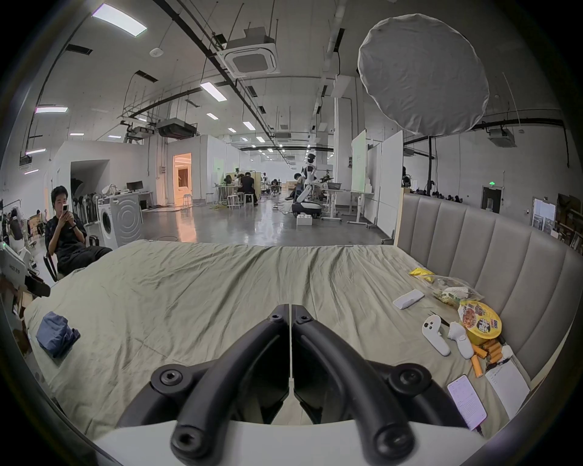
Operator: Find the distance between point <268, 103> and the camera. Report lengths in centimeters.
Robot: About 598.8 centimeters.
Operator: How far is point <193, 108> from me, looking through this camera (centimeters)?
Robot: About 517.0 centimeters.
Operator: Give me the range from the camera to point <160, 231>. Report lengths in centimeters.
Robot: Point <160, 231> sits about 309.0 centimeters away.
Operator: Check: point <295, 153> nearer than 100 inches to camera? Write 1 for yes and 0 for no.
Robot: 0
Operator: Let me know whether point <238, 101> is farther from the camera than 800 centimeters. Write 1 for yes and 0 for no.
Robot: 0
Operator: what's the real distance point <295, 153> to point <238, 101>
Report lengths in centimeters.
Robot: Roughly 321.5 centimeters in a straight line.
